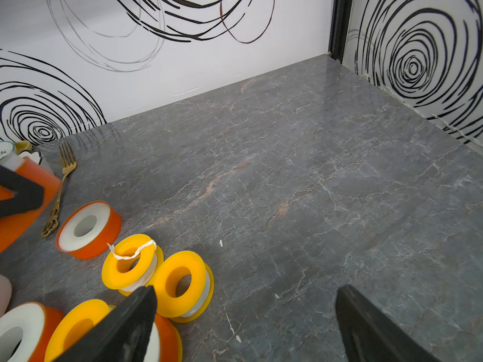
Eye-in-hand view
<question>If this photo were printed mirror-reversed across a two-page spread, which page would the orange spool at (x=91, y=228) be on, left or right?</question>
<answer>right</answer>
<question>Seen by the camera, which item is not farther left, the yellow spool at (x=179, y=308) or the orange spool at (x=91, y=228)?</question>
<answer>the yellow spool</answer>
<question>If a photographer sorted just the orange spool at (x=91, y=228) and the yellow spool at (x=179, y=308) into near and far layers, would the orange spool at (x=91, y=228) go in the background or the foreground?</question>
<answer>the background</answer>
